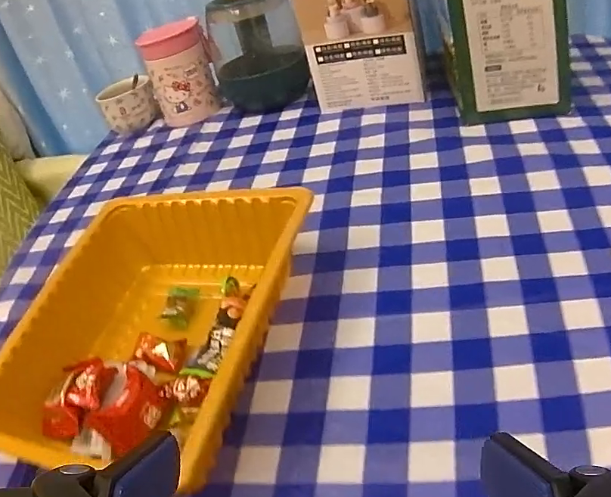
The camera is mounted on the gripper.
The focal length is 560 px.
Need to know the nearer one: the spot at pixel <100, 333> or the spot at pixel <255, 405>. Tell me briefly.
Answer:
Should be the spot at pixel <255, 405>.
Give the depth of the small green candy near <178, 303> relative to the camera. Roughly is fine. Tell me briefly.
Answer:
Roughly 0.47 m.
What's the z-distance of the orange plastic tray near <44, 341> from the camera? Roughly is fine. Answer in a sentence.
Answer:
The depth is 0.43 m.
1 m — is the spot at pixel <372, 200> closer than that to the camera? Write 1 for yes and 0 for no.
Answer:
1
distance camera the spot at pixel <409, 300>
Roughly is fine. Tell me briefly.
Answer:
Roughly 0.43 m.
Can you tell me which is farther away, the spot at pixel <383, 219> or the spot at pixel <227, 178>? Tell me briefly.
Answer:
Farther: the spot at pixel <227, 178>
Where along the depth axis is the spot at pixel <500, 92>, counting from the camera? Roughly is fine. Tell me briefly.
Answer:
About 0.58 m.
